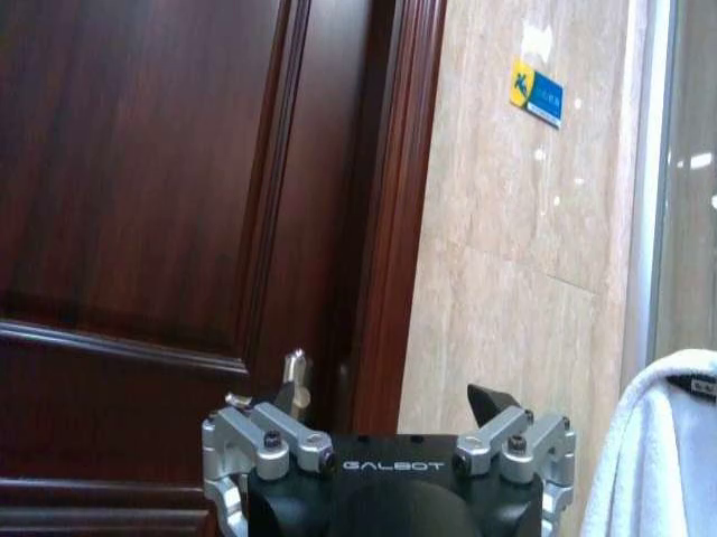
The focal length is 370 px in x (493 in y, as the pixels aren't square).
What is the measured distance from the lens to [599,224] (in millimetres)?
701

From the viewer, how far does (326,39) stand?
59.9 cm

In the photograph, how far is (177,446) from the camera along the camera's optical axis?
0.50 m

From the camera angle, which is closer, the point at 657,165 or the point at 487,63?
the point at 487,63

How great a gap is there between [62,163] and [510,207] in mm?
656

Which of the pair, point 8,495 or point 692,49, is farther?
point 692,49

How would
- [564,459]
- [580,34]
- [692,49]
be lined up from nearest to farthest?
1. [564,459]
2. [580,34]
3. [692,49]

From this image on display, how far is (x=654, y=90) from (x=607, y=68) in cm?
11.6

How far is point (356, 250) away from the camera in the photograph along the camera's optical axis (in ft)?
1.83

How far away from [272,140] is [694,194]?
906mm

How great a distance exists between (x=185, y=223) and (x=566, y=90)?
687 millimetres

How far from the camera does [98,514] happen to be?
1.532 feet

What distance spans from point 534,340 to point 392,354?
0.28 m

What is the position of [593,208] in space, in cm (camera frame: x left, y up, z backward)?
(-43.9, 9.5, -69.6)

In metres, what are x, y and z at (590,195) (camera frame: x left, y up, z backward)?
(-0.434, 0.114, -0.694)

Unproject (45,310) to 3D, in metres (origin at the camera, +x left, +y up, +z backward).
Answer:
(0.404, -0.034, -0.453)

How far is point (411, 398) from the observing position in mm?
532

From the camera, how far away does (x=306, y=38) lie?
586 mm

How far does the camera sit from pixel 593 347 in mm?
680

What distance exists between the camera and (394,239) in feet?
1.68

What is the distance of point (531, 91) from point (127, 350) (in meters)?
0.71

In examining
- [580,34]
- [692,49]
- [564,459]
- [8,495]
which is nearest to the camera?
[564,459]
